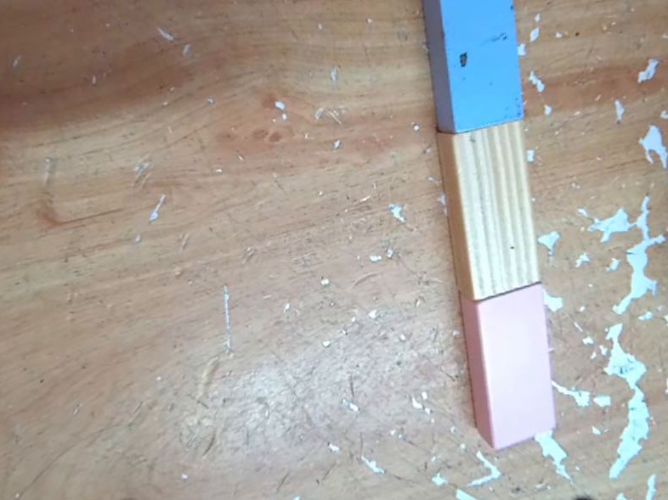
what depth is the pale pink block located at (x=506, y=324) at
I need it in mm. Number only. 220
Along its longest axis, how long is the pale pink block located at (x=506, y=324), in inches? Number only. 2.3
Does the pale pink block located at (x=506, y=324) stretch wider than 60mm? no
